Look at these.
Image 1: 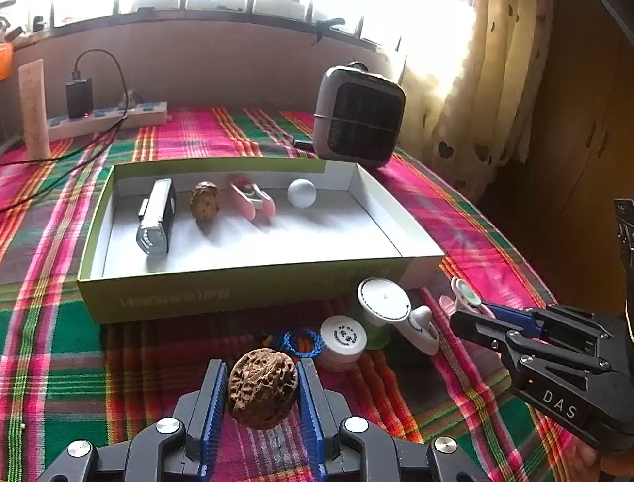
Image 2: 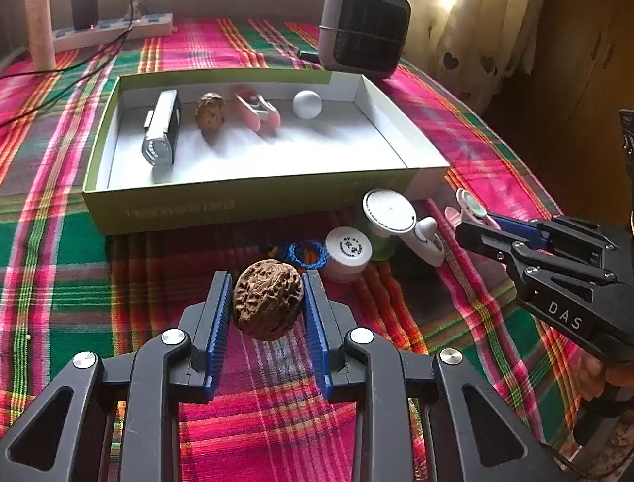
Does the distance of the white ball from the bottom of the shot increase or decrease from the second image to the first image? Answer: Decrease
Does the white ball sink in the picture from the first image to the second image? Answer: No
